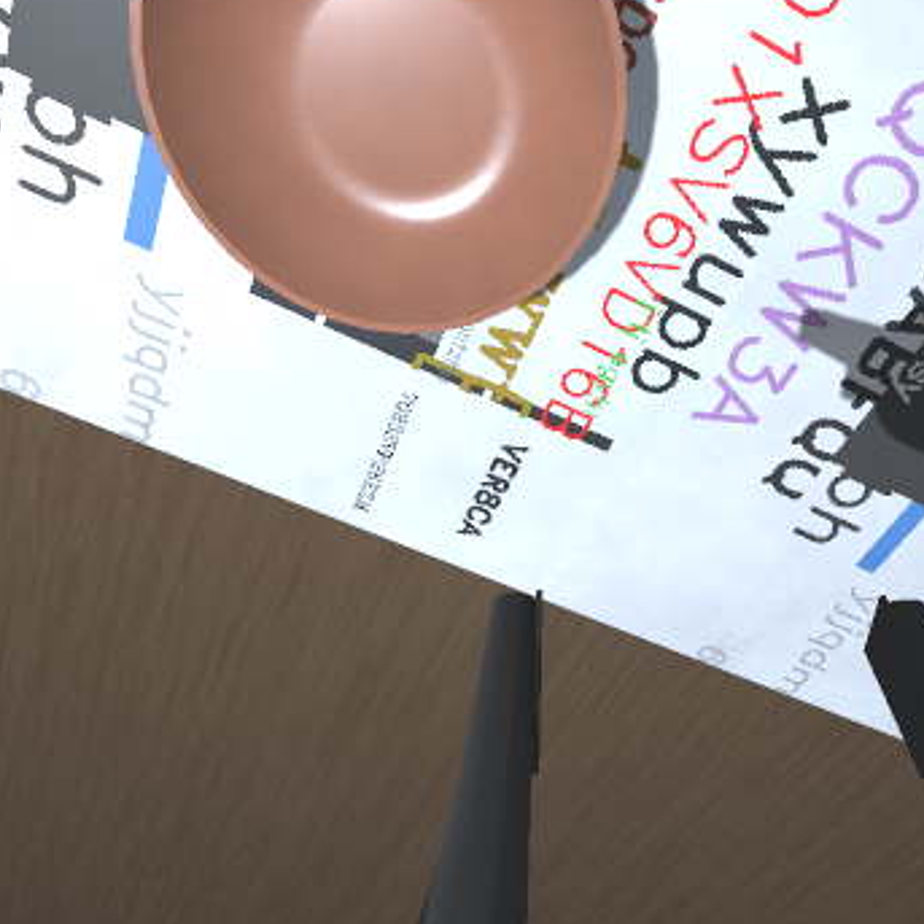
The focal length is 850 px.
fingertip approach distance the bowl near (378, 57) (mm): 207
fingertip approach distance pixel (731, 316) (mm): 210
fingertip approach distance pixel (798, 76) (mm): 207
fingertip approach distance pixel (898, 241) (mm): 207
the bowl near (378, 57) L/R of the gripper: left
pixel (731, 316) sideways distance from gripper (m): right by 0.043
